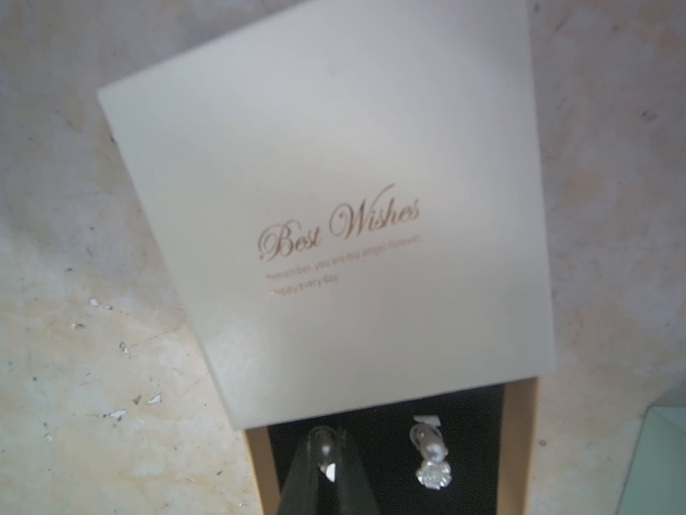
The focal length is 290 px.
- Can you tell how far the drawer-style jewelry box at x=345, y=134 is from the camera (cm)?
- I'd say 7.2 centimetres.
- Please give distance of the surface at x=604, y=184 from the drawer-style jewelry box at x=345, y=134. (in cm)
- About 9.4 centimetres, straight-line.
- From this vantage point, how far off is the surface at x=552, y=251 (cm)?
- That's 10.9 centimetres.
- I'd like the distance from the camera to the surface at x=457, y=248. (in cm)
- Close to 7.4 centimetres.
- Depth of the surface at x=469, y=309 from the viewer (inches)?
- 3.0 inches, roughly.
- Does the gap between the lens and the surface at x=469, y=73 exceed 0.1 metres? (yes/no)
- no
